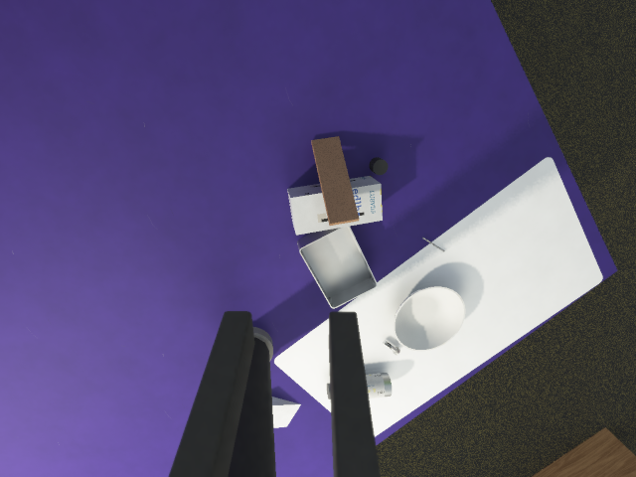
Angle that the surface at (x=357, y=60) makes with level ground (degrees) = 0
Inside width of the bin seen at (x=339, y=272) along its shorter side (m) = 0.086
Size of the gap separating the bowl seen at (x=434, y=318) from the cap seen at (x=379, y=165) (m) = 0.222
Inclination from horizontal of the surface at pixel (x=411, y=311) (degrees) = 0
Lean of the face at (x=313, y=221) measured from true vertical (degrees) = 90
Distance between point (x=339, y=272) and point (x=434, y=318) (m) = 0.227
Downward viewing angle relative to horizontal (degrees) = 66
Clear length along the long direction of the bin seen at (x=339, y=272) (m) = 0.128
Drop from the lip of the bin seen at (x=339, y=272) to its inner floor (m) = 0.034
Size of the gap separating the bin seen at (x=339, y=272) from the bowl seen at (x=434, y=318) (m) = 0.065
